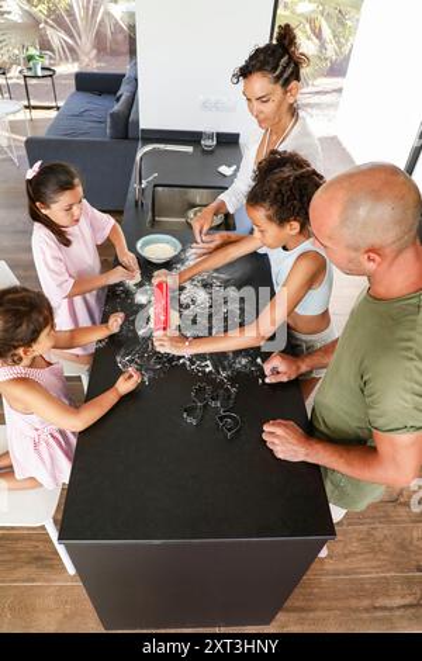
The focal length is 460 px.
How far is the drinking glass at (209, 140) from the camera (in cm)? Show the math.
Edge pixels: (208, 130), (208, 152)
Actual size ≈ 14.5 cm
Size in the image = 152 − 130 = 22 px
Depth = focal length × actual size ÷ size in the image = 460 × 14.5 ÷ 22 = 303.2 cm
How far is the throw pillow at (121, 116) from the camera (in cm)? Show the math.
Edge pixels: (124, 94), (115, 139)
Actual size ≈ 33.6 cm
Size in the image = √((124 − 115)² + (139 − 94)²) = 46 px
Depth = focal length × actual size ÷ size in the image = 460 × 33.6 ÷ 46 = 336.0 cm
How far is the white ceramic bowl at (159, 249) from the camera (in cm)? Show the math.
Edge pixels: (135, 249), (182, 249)
Actual size ≈ 19.2 cm
Size in the image = 182 − 135 = 47 px
Depth = focal length × actual size ÷ size in the image = 460 × 19.2 ÷ 47 = 187.9 cm
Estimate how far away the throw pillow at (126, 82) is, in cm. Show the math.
Edge pixels: (134, 59), (117, 102)
Actual size ≈ 40.6 cm
Size in the image = √((134 − 117)² + (102 − 59)²) = 46 px
Depth = focal length × actual size ÷ size in the image = 460 × 40.6 ÷ 46 = 406.0 cm
